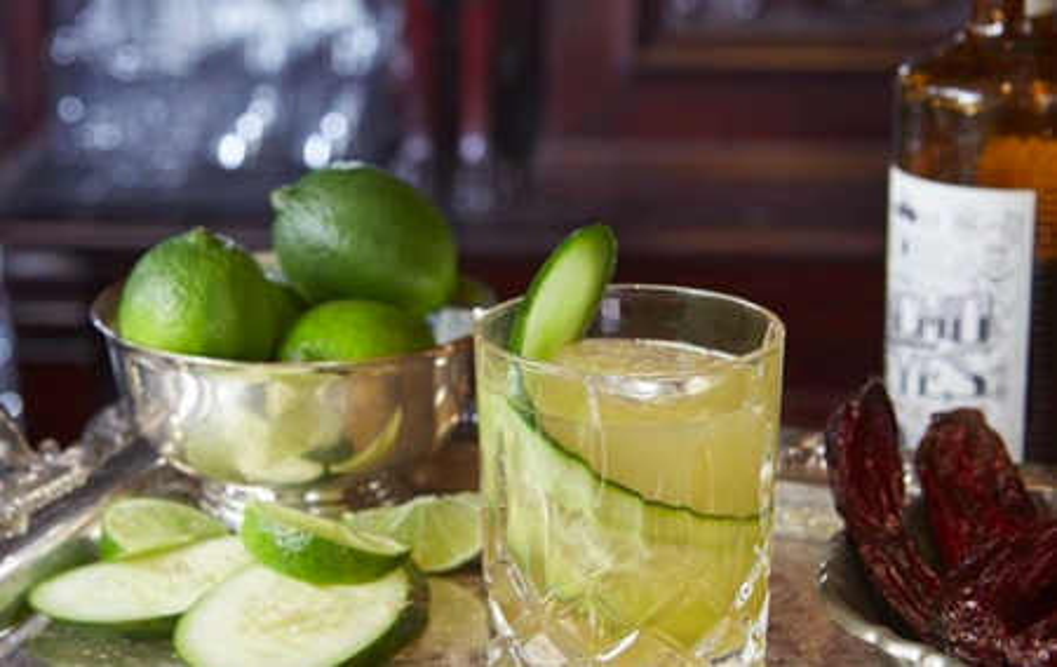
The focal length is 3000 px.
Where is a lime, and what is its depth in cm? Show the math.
Pixel: (365, 238)
Edge pixels: (273, 207), (454, 271)
Apparent size = sqrt((454 - 273)**2 + (271 - 207)**2) = 192 px
Real size ~ 6.5 cm
Depth = focal length * real size / apparent size = 3000 * 6.5 / 192 = 101.6 cm
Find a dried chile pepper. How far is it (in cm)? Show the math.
Pixel: (879, 503)
Edge pixels: (851, 400), (921, 637)
Apparent size = sqrt((921 - 851)**2 + (637 - 400)**2) = 247 px
Real size ~ 7.8 cm
Depth = focal length * real size / apparent size = 3000 * 7.8 / 247 = 94.7 cm
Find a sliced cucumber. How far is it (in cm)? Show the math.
Pixel: (597, 489)
Edge pixels: (482, 426), (762, 536)
Apparent size = sqrt((762 - 482)**2 + (536 - 426)**2) = 301 px
Real size ~ 8.6 cm
Depth = focal length * real size / apparent size = 3000 * 8.6 / 301 = 85.7 cm
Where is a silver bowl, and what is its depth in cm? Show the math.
Pixel: (294, 416)
Edge pixels: (130, 412), (459, 416)
Apparent size = sqrt((459 - 130)**2 + (416 - 412)**2) = 329 px
Real size ~ 10.9 cm
Depth = focal length * real size / apparent size = 3000 * 10.9 / 329 = 99.4 cm
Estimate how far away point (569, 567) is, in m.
0.87
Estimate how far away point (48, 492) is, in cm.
102.5
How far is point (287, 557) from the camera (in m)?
0.93
